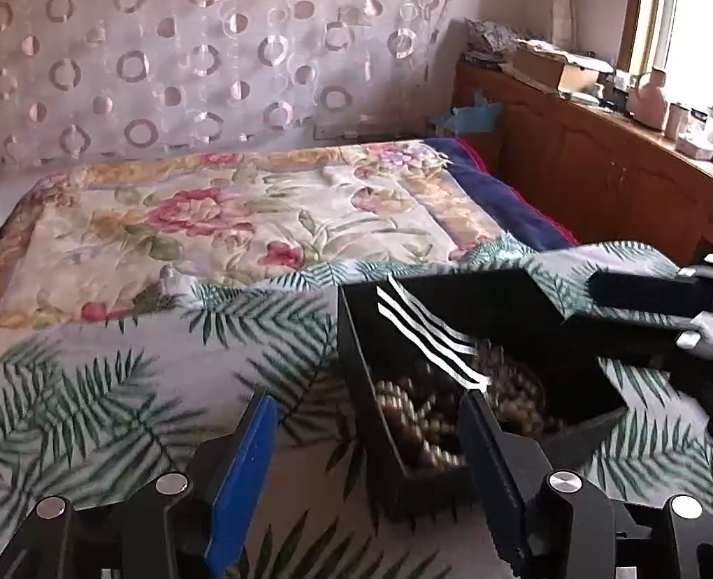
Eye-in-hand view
Operator: What's the z-distance of the spot at x=690, y=84 from the camera? In m, please. Leave out the unit.
Robot: 1.283
Operator: What's the z-distance of the spot at x=681, y=232 from the camera? In m, please. Leave out the unit.
Robot: 1.066
Operator: What's the z-distance of the spot at x=712, y=132 from the camera? In m, please. Leave out the unit.
Robot: 1.093
Operator: What's the z-distance of the spot at x=411, y=392 from the camera? In m, please. Leave out the unit.
Robot: 0.235
Operator: What's the z-distance of the spot at x=295, y=95 from the camera? In m, please. Leave out the unit.
Robot: 1.861
Operator: What's the z-distance of the spot at x=521, y=561 from the camera? In m, please. Leave out the unit.
Robot: 0.061
Operator: How far does the spot at x=144, y=15 lie from the point of view of this shot? In m, please. Leave out the unit.
Robot: 1.380
